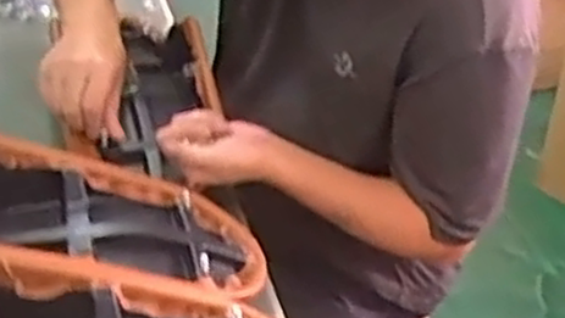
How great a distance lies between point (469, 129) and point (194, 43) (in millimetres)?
351

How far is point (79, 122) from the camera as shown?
990 millimetres

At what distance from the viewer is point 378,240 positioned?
105.6cm

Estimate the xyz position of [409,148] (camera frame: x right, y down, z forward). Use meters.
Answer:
(0.132, -0.011, 0.994)

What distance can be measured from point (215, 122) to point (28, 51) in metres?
0.533

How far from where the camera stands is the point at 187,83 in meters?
1.149

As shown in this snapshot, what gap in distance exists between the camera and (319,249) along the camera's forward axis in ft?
4.019

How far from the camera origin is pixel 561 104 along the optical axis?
2.325m

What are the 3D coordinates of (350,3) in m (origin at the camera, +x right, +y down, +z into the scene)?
(0.075, -0.172, 1.053)

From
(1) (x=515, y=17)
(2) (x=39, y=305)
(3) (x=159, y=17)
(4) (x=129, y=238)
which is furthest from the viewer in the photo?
(3) (x=159, y=17)

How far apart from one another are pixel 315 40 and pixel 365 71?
76 millimetres

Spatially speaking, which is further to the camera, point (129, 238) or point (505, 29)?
point (505, 29)

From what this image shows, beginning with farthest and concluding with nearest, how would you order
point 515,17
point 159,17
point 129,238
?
point 159,17
point 515,17
point 129,238

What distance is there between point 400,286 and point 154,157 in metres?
0.371

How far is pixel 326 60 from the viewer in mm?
1103

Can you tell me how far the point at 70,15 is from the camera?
3.521 feet

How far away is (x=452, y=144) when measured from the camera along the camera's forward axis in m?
1.004

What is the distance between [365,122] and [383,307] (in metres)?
0.238

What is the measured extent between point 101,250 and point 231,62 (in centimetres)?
41.8

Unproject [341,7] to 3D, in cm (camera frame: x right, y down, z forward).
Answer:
(6.5, -16.7, 105.5)

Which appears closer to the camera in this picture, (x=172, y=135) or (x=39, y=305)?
(x=39, y=305)

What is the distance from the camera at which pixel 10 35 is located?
142.2cm

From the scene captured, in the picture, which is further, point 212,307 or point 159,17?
point 159,17
